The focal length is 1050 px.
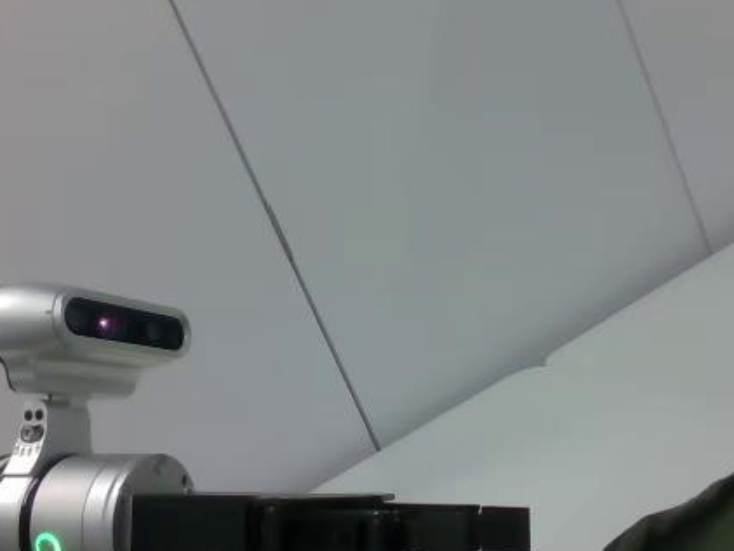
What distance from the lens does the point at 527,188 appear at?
3.117 ft

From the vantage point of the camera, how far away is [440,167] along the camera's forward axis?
91.6 cm

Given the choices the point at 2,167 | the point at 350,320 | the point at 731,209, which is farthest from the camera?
the point at 731,209

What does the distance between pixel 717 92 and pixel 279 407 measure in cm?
52.2

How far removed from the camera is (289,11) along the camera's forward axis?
2.807 ft

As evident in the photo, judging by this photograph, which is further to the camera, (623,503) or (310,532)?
(623,503)

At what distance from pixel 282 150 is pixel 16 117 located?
20.4cm

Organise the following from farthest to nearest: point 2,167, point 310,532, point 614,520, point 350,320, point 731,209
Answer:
point 731,209 → point 350,320 → point 2,167 → point 614,520 → point 310,532

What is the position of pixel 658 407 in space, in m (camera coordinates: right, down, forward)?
(0.201, 0.091, 0.724)

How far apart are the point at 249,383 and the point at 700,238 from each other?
46.8cm

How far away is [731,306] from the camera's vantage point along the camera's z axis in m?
0.850

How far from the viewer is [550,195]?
0.960 meters

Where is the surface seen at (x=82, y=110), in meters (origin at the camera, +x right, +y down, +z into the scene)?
(-0.213, -0.124, 0.801)

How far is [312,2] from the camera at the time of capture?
0.862m

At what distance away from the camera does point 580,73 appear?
962 mm

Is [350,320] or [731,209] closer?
[350,320]

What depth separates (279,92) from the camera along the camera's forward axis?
857 millimetres

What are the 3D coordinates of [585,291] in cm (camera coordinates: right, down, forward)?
(20.4, 1.5, 98.2)

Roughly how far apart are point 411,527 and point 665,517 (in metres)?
0.238

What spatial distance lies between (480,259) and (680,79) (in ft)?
0.885

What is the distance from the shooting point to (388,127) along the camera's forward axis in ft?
2.936

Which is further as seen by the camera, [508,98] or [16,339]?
[508,98]

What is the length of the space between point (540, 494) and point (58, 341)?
378mm
